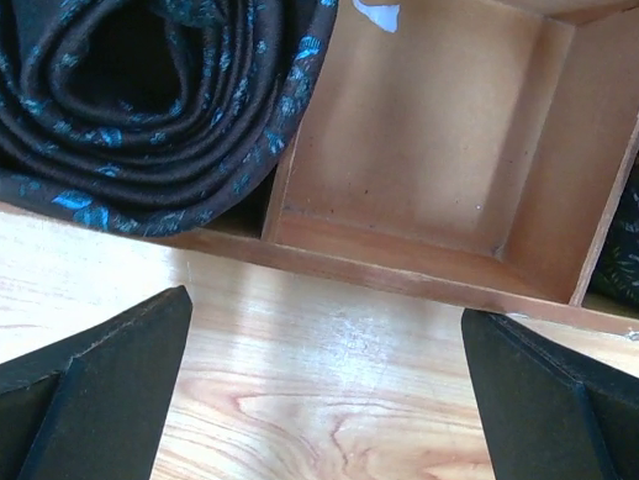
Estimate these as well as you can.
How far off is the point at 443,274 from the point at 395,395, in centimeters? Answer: 7.5 centimeters
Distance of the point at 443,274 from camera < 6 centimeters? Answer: no
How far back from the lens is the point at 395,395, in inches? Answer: 7.3 inches
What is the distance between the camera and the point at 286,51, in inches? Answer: 3.7 inches
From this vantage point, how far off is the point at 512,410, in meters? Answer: 0.106 meters
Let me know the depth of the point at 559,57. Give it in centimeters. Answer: 15.3 centimeters
